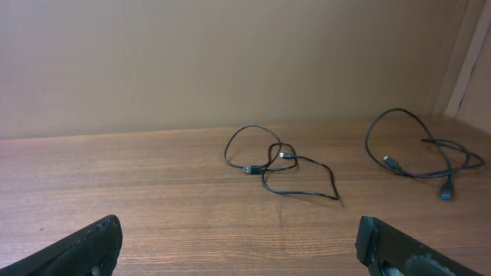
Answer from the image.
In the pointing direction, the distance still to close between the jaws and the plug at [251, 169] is 30.6 cm.
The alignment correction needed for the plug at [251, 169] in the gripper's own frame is 1.2 cm right and 16.5 cm down.
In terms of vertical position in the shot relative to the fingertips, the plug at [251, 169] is further up.
